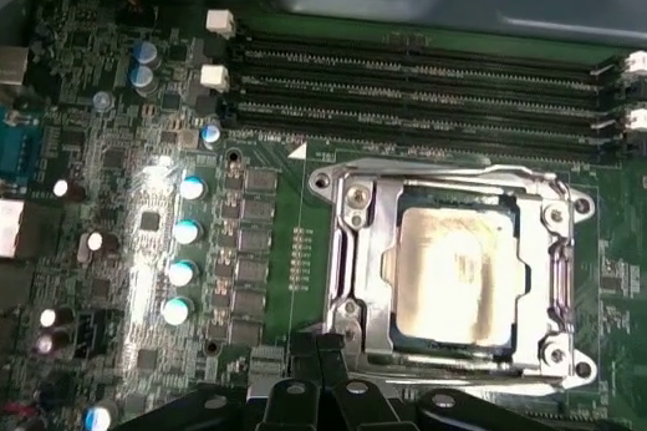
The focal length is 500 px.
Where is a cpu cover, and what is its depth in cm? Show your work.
Pixel: (367, 236)
Edge pixels: (330, 271), (571, 283)
Size in the image = √((571 - 330)² + (283 - 271)²) = 241 px
Actual size ≈ 8.2 cm
Depth = focal length × actual size / size in the image = 500 × 8.2 / 241 = 17.0 cm
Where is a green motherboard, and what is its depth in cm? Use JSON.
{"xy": [113, 173], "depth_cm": 17.6}
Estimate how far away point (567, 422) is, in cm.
16.3
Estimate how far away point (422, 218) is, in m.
0.167
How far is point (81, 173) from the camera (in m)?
0.175
